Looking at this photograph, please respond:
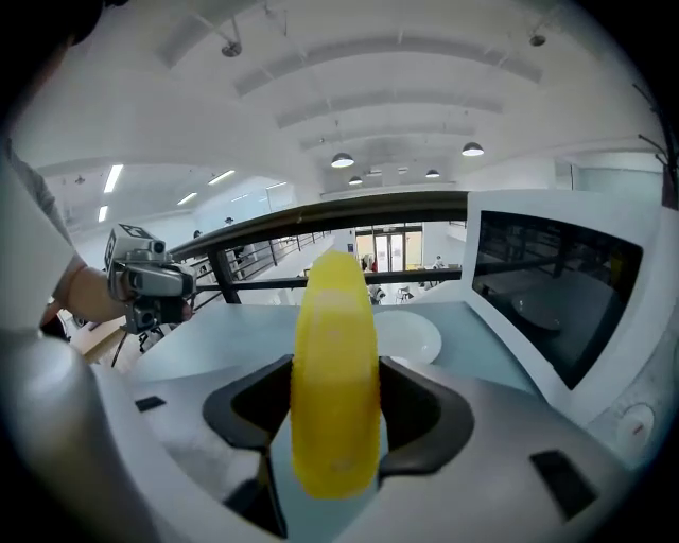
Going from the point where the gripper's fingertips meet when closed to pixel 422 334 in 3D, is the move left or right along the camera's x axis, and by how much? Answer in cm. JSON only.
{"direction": "right", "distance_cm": 15.4}

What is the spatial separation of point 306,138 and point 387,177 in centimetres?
319.3

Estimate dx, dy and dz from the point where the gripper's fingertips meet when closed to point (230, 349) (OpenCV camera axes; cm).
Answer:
(-23.2, 10.9, 18.8)

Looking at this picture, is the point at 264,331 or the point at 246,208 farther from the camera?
the point at 246,208

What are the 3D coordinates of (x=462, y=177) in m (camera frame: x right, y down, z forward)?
(4.604, -3.693, 4.619)

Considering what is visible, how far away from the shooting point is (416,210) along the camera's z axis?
1.151ft

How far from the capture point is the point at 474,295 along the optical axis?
27.1cm

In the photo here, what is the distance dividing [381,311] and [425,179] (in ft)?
23.494

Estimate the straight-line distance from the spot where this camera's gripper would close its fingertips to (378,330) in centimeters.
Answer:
20.7

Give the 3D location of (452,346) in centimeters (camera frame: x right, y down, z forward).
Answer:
(19.4, 12.2, 23.0)

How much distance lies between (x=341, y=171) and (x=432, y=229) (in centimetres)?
453.8

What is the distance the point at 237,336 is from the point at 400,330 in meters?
0.369

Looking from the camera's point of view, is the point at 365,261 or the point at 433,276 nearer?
the point at 433,276

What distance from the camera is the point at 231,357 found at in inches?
10.61

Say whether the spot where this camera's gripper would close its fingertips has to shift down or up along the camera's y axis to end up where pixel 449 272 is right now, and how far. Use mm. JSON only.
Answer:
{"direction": "up", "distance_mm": 63}

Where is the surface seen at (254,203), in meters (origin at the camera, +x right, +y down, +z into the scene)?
(-2.732, -2.318, 4.520)

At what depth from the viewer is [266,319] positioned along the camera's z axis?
400mm

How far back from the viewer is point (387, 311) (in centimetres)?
34.2

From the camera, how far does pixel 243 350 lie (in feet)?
0.954

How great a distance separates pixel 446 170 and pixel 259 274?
7.369 meters

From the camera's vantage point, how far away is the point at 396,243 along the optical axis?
6945 mm

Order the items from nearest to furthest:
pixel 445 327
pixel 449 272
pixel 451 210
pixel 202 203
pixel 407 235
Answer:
pixel 445 327 < pixel 451 210 < pixel 449 272 < pixel 202 203 < pixel 407 235

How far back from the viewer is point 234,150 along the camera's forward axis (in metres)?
2.301

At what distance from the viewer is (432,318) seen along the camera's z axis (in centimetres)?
30.9

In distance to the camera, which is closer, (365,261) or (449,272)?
(449,272)

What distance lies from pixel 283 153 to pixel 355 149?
2.422m

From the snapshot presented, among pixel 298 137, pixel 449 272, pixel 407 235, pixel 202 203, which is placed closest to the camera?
pixel 449 272
